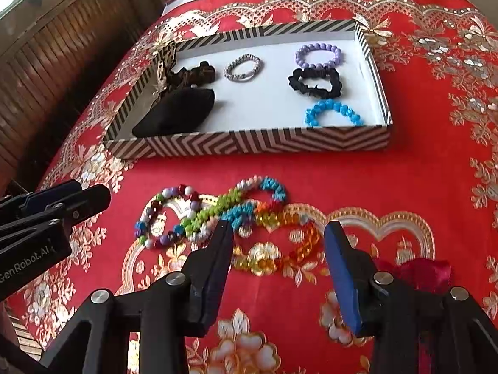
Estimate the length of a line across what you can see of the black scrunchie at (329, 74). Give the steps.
Actual size ≈ 6.2 cm
Edge pixels: (289, 84), (341, 82)
Size in pixels = sqrt((341 - 289)^2 + (84 - 82)^2) = 52 px
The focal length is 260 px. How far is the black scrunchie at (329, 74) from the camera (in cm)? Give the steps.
Depth = focal length * actual size / size in pixels = 260 * 6.2 / 52 = 31.0 cm
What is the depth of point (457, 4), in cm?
36.1
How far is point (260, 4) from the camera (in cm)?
45.0
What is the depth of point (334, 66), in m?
0.330
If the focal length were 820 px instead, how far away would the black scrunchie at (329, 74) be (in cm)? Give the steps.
Depth = focal length * actual size / size in pixels = 820 * 6.2 / 52 = 97.8 cm
